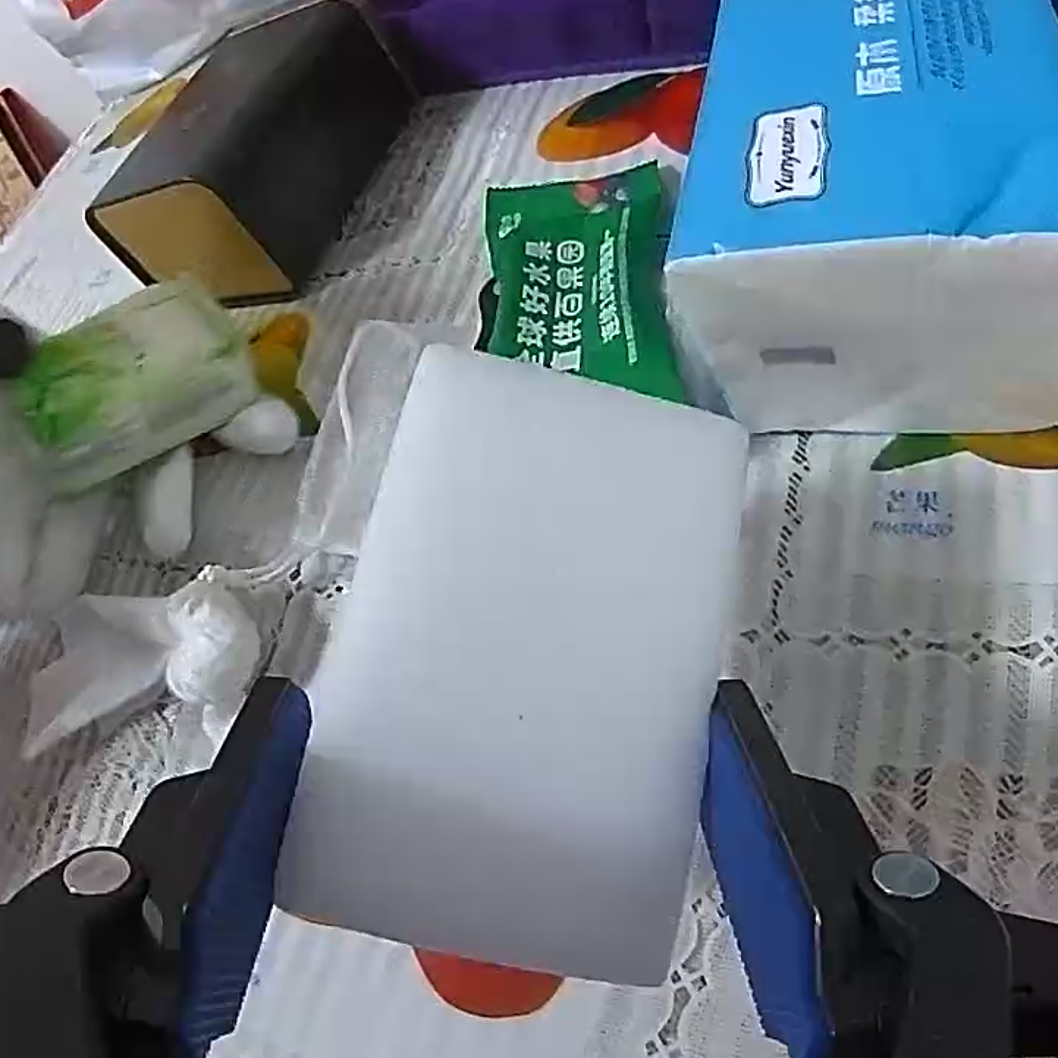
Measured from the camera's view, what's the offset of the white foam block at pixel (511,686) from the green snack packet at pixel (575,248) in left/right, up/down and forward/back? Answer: left: 19 millimetres; down: 88 millimetres; back: 137 millimetres
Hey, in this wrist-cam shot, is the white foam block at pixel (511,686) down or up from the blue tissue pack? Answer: down
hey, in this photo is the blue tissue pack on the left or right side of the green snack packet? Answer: right
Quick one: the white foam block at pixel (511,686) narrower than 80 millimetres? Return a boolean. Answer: true
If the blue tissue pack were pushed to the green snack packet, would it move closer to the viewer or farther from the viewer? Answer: farther
